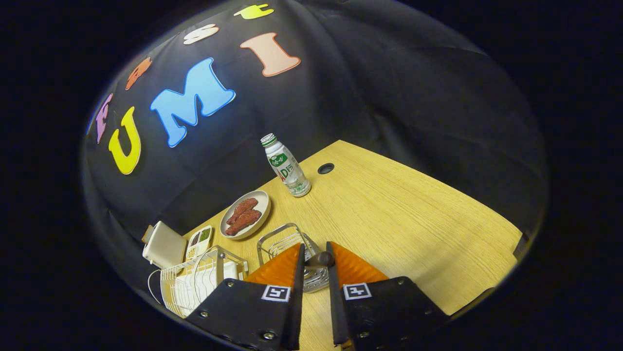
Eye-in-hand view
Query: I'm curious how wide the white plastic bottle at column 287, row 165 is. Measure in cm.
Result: 5.9
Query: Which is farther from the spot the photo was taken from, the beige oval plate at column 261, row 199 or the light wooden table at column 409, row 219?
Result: beige oval plate
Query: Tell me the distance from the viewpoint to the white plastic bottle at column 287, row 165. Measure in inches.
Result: 14.3
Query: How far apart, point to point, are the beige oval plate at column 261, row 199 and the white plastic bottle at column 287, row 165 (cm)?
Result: 19.1
